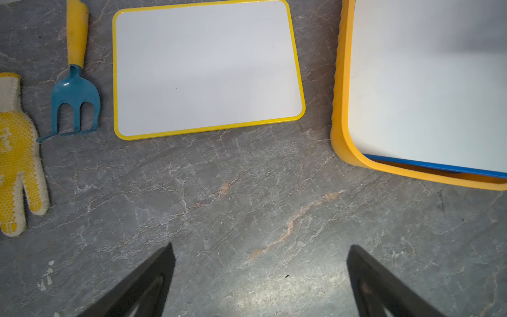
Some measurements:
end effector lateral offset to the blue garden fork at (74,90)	Left 28 cm.
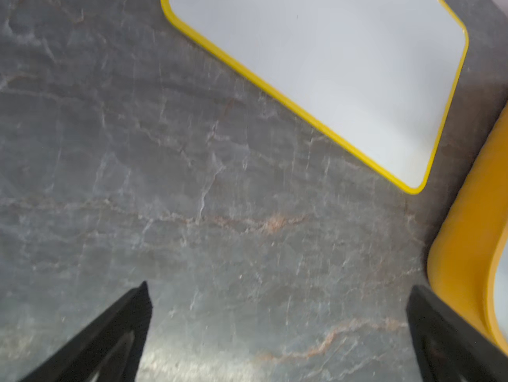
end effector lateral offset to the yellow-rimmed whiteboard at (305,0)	Right 3 cm.
